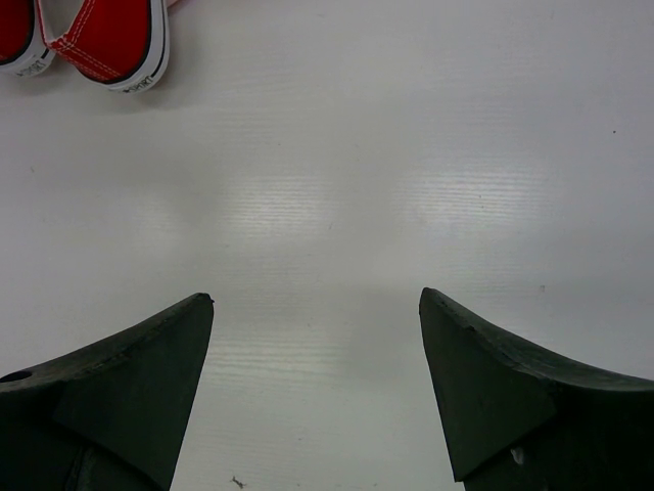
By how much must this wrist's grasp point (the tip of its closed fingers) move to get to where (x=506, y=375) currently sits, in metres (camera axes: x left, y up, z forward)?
(-0.039, -0.005, -0.072)

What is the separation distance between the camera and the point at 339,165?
0.32 metres

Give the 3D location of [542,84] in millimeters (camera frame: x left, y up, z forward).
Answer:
(-157, 121, 294)

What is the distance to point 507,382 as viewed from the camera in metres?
0.08

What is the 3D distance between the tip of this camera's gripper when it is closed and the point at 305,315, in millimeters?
177

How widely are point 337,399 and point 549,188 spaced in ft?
0.75

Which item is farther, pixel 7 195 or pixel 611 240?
pixel 7 195

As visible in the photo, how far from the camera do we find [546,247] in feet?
0.98

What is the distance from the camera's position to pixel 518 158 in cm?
29.8

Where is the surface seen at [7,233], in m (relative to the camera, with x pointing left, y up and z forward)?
(0.284, 0.013, 0.352)

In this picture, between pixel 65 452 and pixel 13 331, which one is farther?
pixel 13 331

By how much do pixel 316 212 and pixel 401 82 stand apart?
0.388ft

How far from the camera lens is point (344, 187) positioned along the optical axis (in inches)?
12.39

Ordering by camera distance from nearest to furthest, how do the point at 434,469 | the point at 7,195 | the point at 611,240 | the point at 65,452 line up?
the point at 65,452
the point at 611,240
the point at 434,469
the point at 7,195

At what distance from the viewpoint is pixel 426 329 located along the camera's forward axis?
14.1 centimetres

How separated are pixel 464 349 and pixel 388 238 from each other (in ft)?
0.70

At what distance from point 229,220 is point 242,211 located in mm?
13

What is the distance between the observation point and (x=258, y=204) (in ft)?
1.06

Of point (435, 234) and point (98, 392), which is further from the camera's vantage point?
point (435, 234)

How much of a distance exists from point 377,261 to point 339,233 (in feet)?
0.12

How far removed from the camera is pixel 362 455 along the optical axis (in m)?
0.32

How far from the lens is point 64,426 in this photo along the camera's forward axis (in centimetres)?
6.7

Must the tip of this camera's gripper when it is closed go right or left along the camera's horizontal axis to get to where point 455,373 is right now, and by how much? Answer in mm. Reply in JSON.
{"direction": "right", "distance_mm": 39}

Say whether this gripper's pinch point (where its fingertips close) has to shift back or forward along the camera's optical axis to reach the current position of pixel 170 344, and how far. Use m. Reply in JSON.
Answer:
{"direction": "back", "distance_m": 0.039}

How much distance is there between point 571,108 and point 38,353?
1.574 feet

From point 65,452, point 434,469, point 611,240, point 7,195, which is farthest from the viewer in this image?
point 7,195

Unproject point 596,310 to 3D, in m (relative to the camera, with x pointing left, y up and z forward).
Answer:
(-0.197, -0.046, 0.295)
